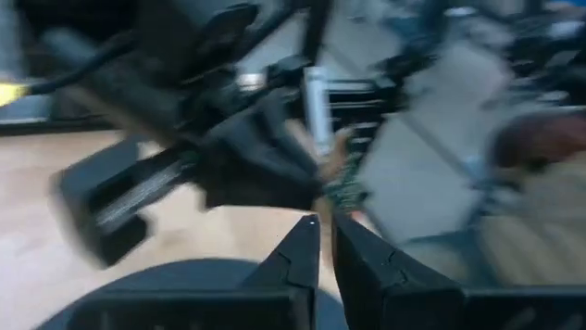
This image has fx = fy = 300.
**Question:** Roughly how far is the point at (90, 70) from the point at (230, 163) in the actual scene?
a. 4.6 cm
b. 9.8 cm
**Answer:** b

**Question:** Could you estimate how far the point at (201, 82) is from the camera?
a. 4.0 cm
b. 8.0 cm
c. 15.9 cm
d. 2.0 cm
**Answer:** c

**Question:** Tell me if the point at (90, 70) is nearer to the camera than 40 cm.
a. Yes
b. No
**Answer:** a

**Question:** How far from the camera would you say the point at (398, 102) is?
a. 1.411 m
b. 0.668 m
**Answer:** b

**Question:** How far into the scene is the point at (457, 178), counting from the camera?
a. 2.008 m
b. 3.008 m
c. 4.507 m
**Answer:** a

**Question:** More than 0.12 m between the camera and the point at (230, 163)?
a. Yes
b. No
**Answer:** a

